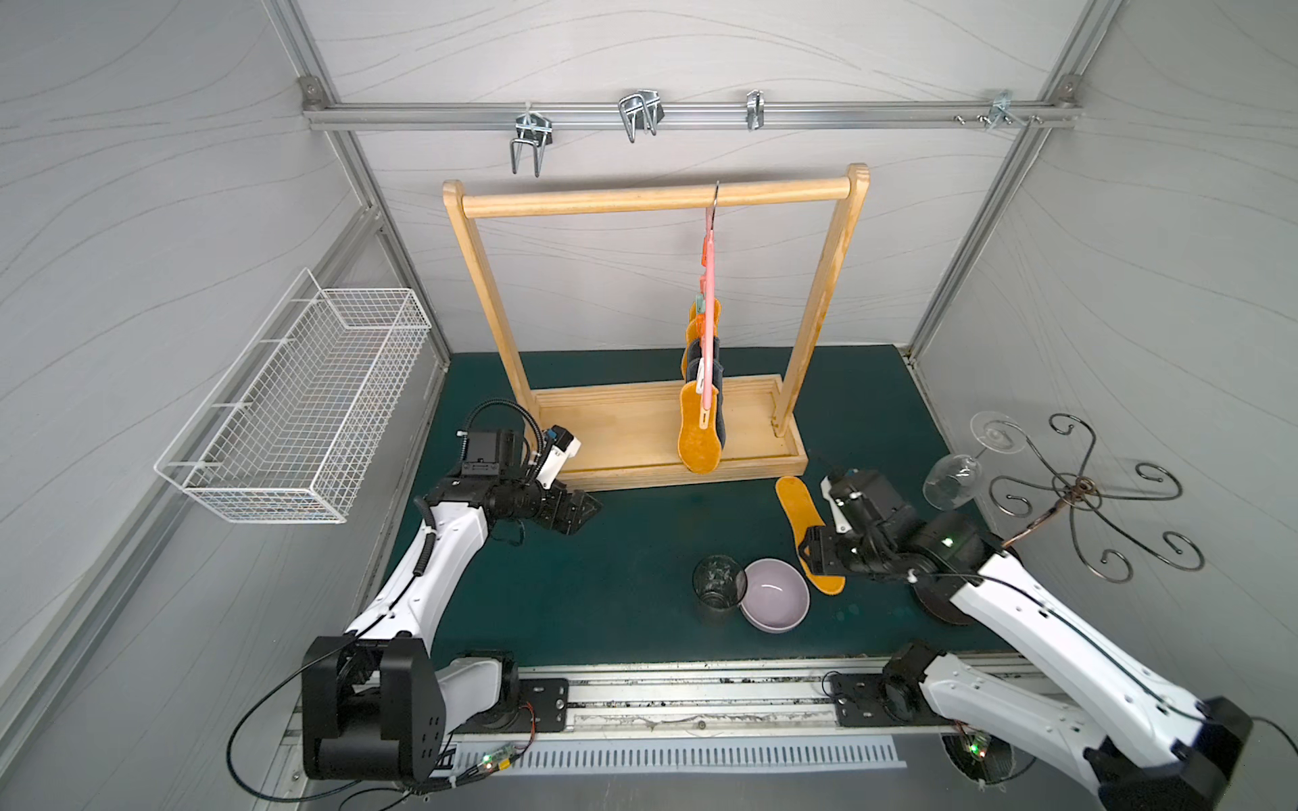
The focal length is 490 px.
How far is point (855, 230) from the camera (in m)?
0.689
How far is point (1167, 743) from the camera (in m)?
0.394
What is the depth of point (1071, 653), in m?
0.439
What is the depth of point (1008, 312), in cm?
94.3
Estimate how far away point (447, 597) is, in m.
0.507
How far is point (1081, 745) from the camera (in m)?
0.481
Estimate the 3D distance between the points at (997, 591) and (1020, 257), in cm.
72.3
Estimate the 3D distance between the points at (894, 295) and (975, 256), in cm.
17.2
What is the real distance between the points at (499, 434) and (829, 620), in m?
0.628
